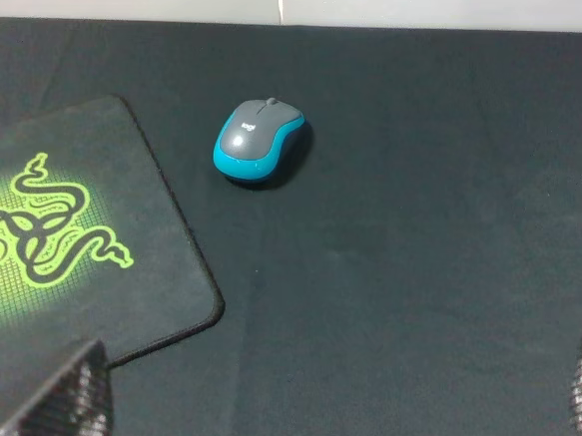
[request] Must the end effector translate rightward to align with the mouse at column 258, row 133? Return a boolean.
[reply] False
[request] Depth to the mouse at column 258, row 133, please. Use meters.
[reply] 0.487 m
